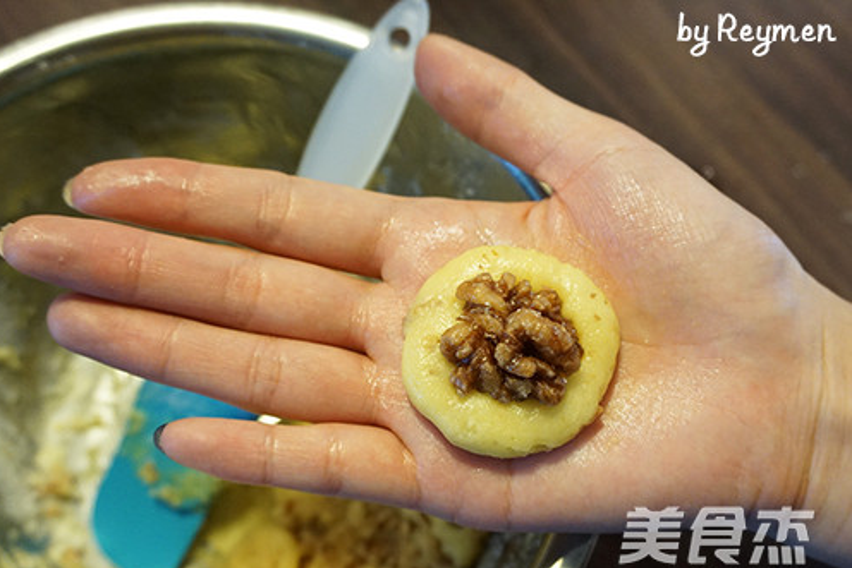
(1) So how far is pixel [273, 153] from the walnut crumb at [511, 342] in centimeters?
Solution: 10.7 cm
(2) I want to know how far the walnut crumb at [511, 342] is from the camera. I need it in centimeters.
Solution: 23.6 cm
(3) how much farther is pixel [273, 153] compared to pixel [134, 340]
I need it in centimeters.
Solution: 6.1 cm
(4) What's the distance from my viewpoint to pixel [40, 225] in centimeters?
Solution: 24.8 cm
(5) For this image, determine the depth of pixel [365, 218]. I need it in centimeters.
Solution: 26.7 cm
